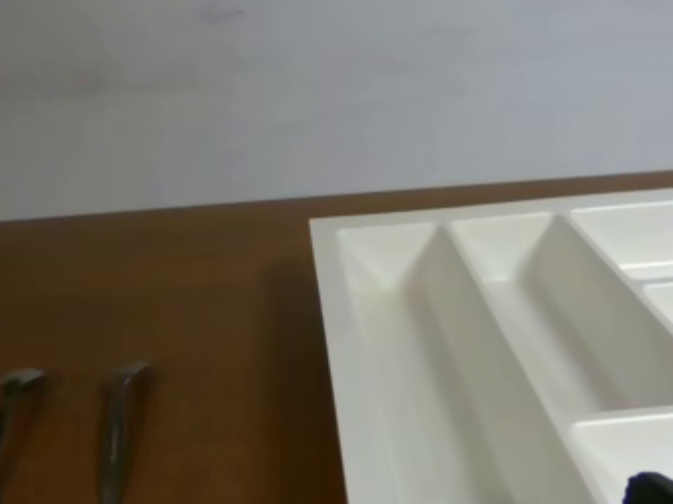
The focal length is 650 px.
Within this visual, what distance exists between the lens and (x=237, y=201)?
61.7cm

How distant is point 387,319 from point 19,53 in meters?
0.383

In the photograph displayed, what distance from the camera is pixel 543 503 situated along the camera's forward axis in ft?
0.920

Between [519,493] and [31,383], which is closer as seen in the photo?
[519,493]

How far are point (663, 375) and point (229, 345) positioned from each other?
24.9 cm

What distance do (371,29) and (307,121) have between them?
0.095 meters

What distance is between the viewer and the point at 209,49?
557 mm

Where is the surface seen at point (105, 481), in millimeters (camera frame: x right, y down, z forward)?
(-115, 114, 314)

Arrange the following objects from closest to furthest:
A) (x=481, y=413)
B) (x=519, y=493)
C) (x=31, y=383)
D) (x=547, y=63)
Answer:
1. (x=519, y=493)
2. (x=481, y=413)
3. (x=31, y=383)
4. (x=547, y=63)

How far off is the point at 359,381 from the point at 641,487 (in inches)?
8.25

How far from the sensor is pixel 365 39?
56.6cm

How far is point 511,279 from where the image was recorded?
1.535ft

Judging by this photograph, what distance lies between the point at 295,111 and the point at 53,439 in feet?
1.156

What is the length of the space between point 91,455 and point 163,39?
1.178 feet

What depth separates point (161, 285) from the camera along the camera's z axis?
1.593 ft

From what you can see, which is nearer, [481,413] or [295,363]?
[481,413]

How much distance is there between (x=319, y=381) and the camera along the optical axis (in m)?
0.380

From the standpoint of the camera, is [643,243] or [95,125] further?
[95,125]

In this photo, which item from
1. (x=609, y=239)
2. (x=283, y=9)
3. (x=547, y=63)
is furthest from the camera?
(x=547, y=63)

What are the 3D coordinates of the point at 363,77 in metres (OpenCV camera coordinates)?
(0.023, -0.153, 0.578)

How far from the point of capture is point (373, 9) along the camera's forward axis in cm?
55.5

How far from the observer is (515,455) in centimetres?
31.1

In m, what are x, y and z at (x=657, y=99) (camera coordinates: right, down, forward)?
(0.295, -0.140, 0.611)
